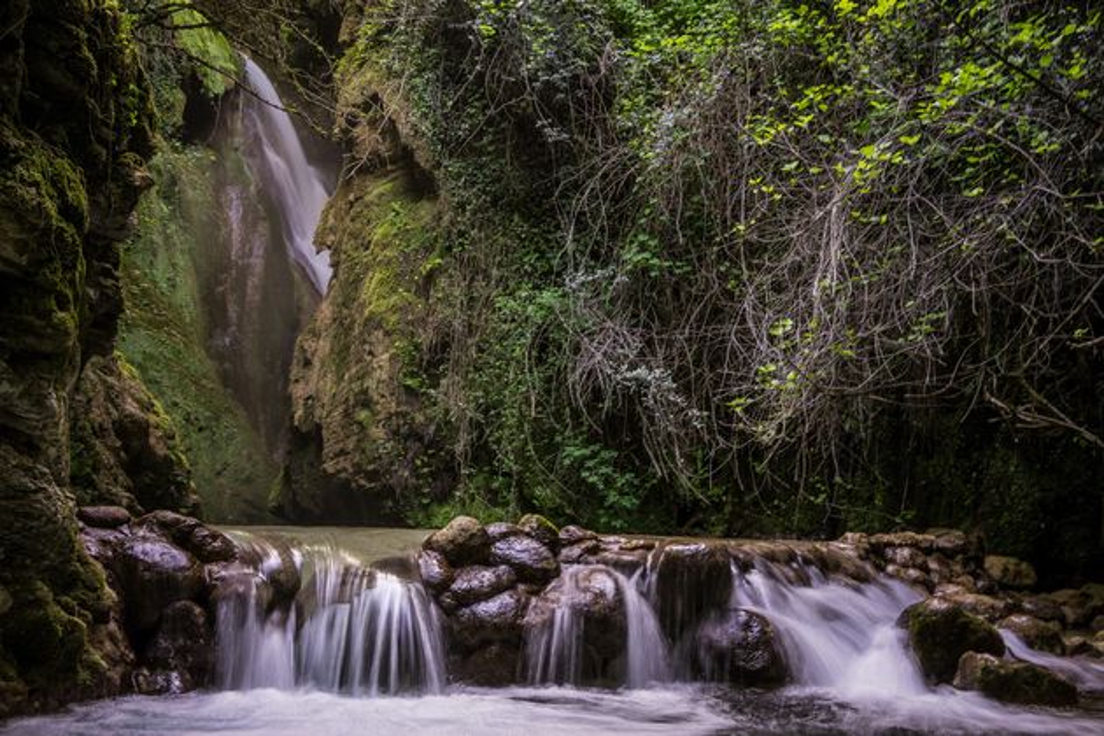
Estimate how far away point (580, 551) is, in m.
5.133
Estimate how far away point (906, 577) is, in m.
5.965
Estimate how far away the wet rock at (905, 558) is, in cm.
617.6
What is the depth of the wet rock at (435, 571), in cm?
480.9
